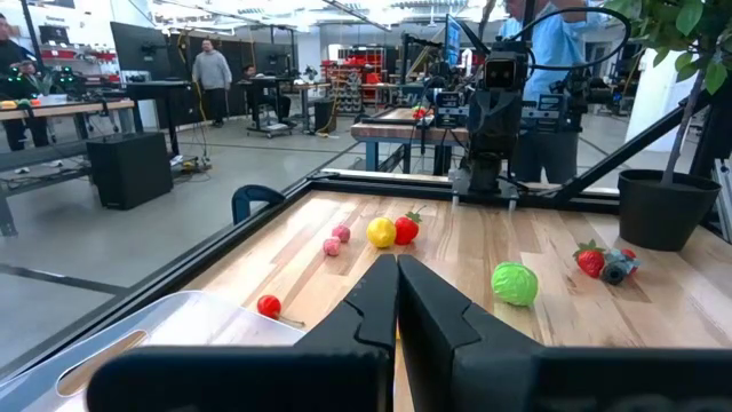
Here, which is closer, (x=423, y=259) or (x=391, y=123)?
(x=423, y=259)

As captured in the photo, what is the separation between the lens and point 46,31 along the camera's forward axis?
10.915 ft

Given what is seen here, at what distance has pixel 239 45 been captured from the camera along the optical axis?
4.70 m

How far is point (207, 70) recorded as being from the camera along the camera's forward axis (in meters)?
4.53

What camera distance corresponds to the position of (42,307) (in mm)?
1732

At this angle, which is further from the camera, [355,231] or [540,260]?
[355,231]

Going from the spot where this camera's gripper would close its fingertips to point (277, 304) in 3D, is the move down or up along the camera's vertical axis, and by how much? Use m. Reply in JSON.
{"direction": "down", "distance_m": 0.080}

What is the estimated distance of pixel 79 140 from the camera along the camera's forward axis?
2983 mm

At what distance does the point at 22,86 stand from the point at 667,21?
3368 mm

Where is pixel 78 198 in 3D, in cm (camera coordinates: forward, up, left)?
(313.0, 9.6, 248.4)

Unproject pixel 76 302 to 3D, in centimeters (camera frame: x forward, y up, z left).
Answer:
(177.5, -45.0, 142.0)

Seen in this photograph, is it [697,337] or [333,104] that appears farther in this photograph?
[333,104]

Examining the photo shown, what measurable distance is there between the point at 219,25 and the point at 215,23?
4.7cm

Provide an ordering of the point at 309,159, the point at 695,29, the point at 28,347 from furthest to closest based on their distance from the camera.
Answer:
the point at 309,159 > the point at 28,347 > the point at 695,29

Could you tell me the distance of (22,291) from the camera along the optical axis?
186.1 centimetres

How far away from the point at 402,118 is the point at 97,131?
329.8cm

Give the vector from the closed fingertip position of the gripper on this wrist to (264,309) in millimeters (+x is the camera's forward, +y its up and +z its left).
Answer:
(269, -83, 117)

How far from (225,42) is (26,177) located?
2.78 meters

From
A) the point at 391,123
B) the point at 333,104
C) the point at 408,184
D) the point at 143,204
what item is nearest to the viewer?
the point at 408,184

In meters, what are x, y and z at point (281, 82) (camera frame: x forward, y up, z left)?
(4.787, 1.642, 1.129)

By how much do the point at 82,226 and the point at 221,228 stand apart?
3.227ft

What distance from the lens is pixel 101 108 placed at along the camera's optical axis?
2.35 metres

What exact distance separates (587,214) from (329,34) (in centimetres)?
459.5

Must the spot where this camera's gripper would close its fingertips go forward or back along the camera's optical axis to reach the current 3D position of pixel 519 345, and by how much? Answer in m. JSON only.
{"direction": "back", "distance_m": 0.053}

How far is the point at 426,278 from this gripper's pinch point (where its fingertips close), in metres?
0.02

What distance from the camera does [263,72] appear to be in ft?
15.72

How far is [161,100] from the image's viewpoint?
11.949 ft
